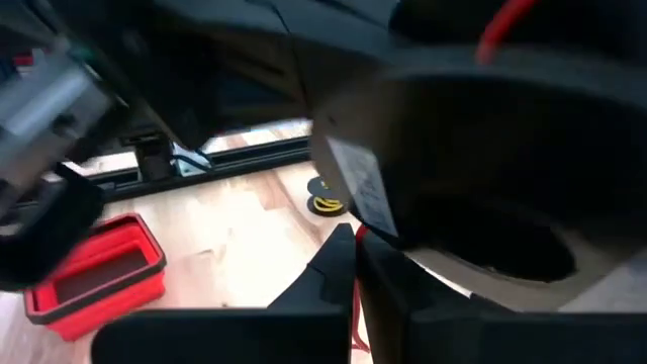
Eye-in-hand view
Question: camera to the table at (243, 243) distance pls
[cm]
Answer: Around 43.8 centimetres.

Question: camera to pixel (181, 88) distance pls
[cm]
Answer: Around 9.0 centimetres.

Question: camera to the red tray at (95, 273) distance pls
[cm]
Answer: Around 37.6 centimetres.

